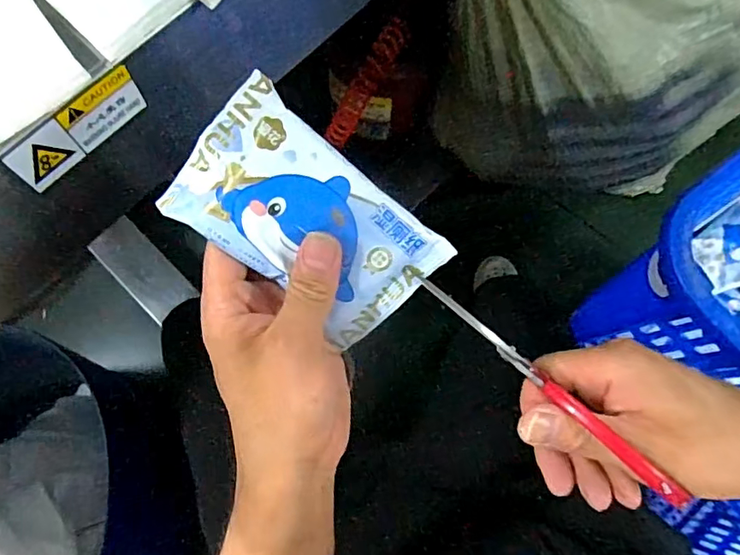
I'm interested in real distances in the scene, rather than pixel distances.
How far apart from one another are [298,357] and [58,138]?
240 mm

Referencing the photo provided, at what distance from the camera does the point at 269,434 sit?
262mm

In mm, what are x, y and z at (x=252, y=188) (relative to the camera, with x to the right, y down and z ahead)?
(-61, -46, 268)

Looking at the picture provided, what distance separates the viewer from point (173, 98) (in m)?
0.409

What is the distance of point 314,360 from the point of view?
0.264m

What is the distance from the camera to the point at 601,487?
0.342 m

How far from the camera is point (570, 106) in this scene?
0.759m

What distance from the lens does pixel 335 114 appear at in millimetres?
1101

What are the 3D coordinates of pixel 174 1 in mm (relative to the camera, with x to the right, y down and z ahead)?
(-131, -184, 340)

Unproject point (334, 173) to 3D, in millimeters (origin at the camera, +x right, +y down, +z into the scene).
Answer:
(-19, -54, 275)

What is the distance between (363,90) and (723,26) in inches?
22.35

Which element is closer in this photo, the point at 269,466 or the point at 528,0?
the point at 269,466

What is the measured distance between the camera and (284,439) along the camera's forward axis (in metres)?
0.260

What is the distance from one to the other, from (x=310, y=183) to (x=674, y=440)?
0.758 ft

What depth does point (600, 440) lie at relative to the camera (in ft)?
0.977

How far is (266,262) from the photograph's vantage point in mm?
285

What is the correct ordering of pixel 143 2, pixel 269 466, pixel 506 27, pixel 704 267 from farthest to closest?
pixel 704 267 → pixel 506 27 → pixel 143 2 → pixel 269 466

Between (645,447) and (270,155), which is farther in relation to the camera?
(645,447)

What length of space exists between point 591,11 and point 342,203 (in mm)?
483

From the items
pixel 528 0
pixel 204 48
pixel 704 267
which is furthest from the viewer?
pixel 704 267

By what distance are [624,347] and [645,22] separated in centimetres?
53.8

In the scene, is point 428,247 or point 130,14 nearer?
point 428,247

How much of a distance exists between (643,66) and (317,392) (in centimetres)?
65.5
